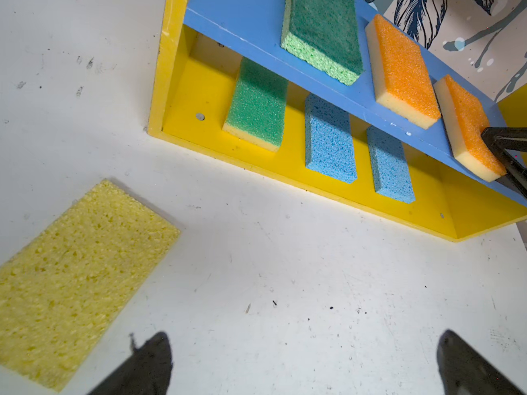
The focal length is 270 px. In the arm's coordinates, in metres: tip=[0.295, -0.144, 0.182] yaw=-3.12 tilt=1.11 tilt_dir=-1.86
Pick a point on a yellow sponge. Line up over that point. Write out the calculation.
Yellow sponge: pixel (56, 283)
Spot straight below the gripper: (189, 360)
Error right in the image: about -0.099 m
Error up in the image: about 0.042 m
Image right, in the arm's axes = (cos(yaw), sin(yaw)) = (cos(-3.12), sin(-3.12)) = (-1.000, -0.022)
Image up, in the arm's axes = (-sin(yaw), cos(yaw)) = (0.022, -1.000)
Move = error right * image right + error up * image up = -0.099 * (-1.000, -0.022) + 0.042 * (0.022, -1.000) = (0.100, -0.040) m
Target = tip + move = (0.295, -0.144) + (0.100, -0.040) = (0.395, -0.184) m
Length of the move = sqrt(0.100^2 + (-0.040)^2) = 0.108 m
Lined up before moving (within 0.02 m)? 0.108 >= 0.02, so no
